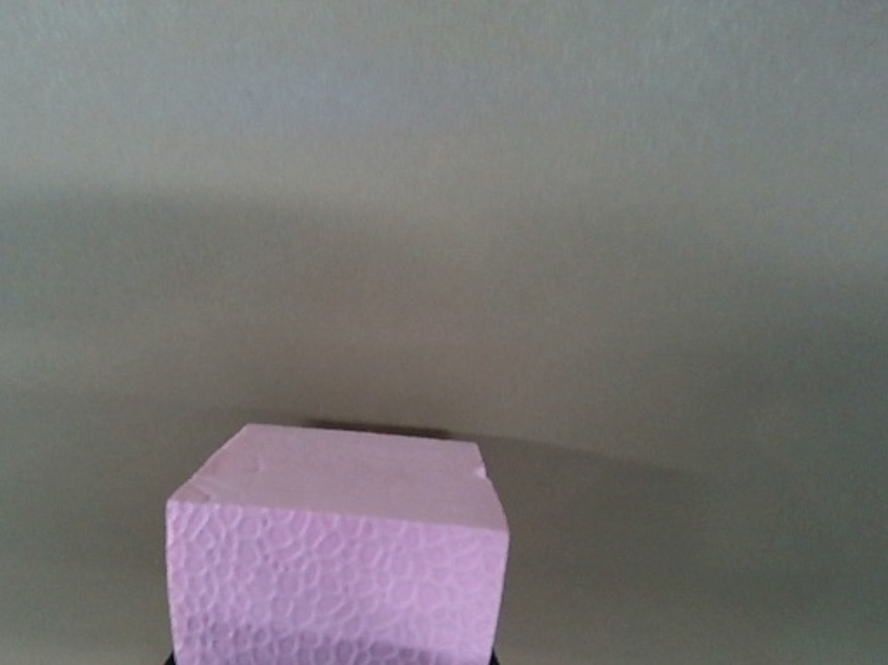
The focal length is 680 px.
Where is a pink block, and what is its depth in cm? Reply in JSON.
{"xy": [337, 556], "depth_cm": 11.3}
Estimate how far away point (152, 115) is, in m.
0.161
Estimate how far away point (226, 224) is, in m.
0.170
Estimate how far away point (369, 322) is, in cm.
17.5
